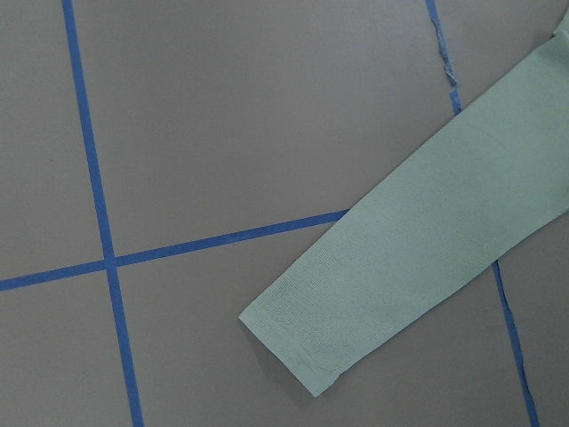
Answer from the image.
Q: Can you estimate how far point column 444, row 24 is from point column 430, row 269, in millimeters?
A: Around 288 mm
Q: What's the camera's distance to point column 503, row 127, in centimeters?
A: Around 47.8 cm
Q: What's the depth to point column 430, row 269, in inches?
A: Around 17.7 in
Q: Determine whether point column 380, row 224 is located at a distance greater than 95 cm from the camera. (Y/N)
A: N
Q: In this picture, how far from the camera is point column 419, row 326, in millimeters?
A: Around 443 mm
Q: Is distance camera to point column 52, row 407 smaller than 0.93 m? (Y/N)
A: Y
